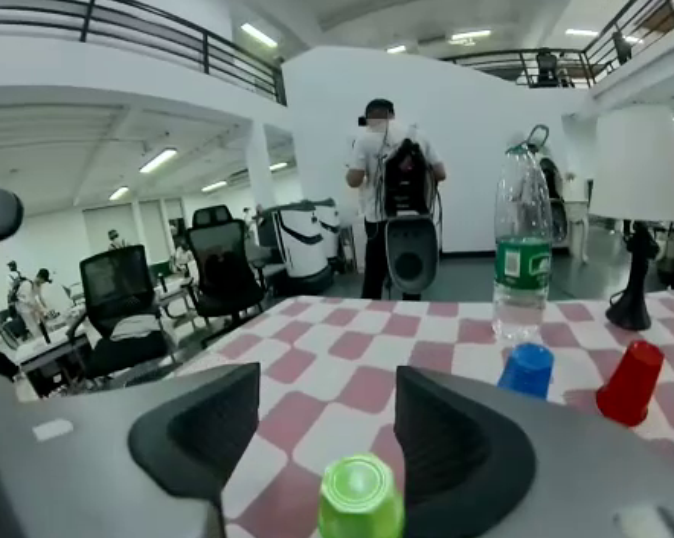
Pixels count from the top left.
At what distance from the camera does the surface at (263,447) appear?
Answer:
The depth is 21.6cm.
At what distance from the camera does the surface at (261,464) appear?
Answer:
The depth is 19.5cm.
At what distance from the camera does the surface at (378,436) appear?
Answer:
The depth is 21.9cm.
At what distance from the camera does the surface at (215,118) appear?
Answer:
The depth is 214.4cm.
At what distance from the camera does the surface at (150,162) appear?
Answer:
The depth is 259.6cm.
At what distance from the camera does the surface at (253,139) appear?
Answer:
The depth is 251.7cm.
